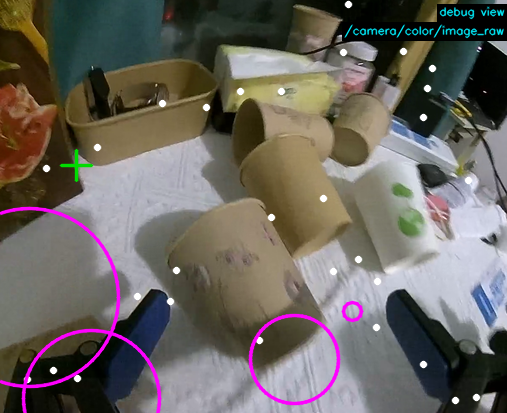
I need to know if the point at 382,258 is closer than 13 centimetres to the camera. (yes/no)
No

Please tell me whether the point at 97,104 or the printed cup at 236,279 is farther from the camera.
The point at 97,104

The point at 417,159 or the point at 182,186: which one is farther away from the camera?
The point at 417,159

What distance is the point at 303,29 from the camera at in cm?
About 30.7 centimetres

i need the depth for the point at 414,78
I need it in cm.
About 67.2 centimetres

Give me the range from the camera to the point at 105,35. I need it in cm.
About 19.9 centimetres

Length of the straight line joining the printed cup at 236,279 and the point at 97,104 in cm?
About 25.2 centimetres

